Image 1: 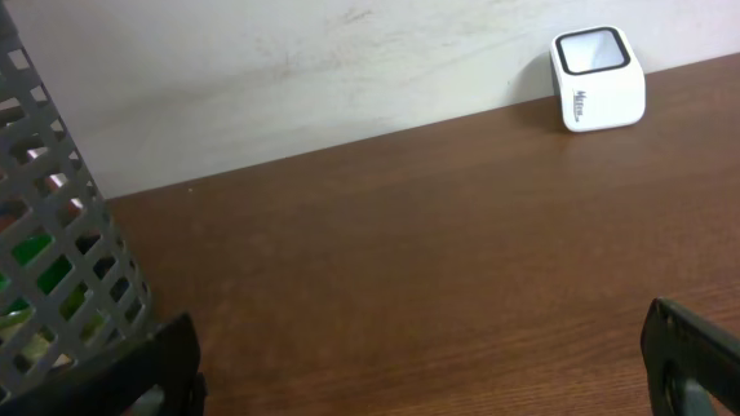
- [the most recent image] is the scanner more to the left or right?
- Right
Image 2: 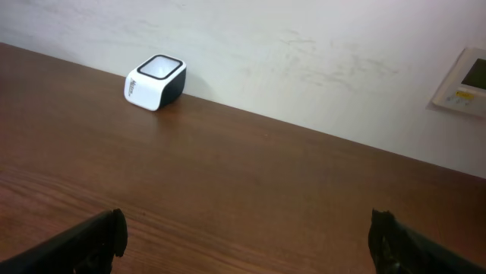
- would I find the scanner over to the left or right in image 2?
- Left
